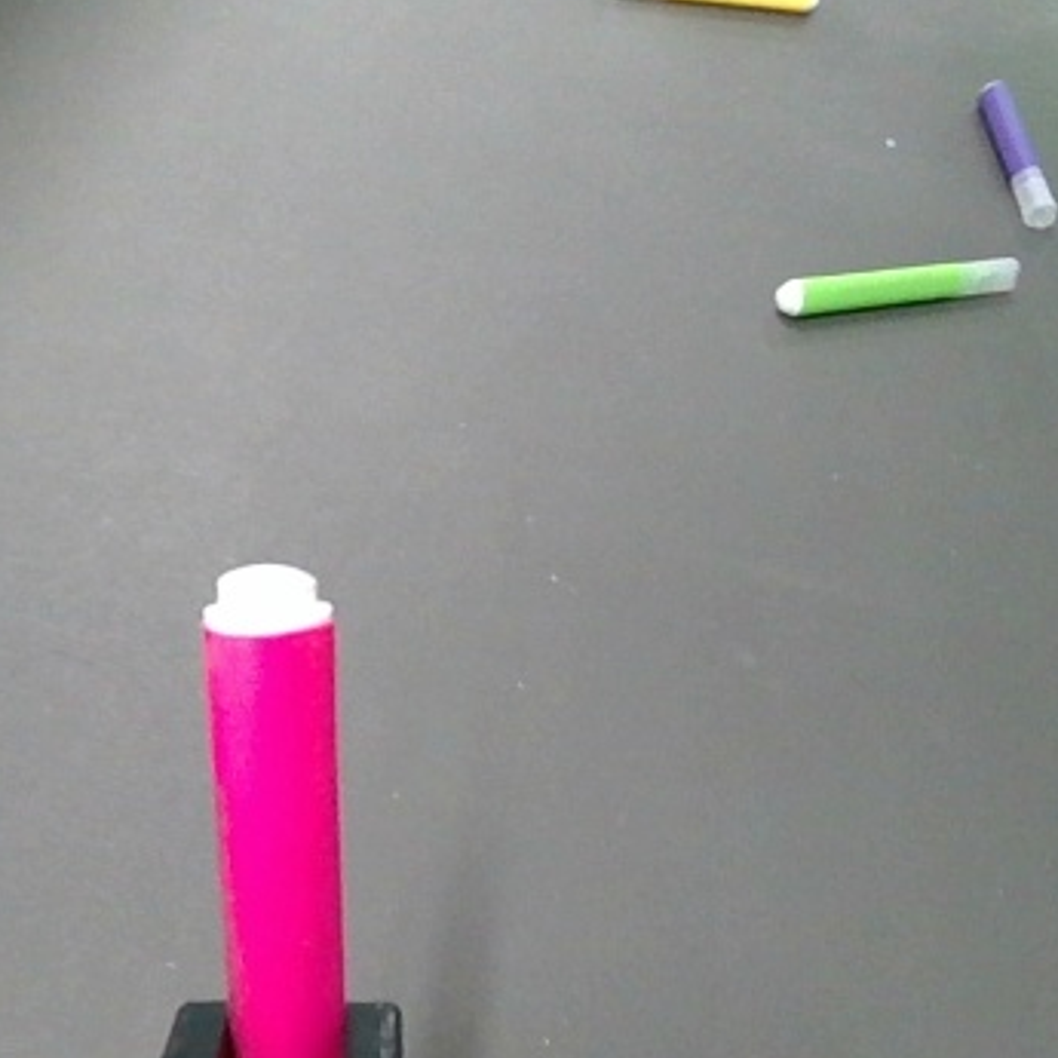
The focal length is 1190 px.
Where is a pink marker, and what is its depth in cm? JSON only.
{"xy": [268, 630], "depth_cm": 13.0}
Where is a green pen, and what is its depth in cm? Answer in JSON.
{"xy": [976, 277], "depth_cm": 55.5}
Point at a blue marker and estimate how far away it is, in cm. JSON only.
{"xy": [995, 102], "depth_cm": 66.4}
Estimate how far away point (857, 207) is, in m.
0.600
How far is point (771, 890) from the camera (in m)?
0.354
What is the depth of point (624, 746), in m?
0.378
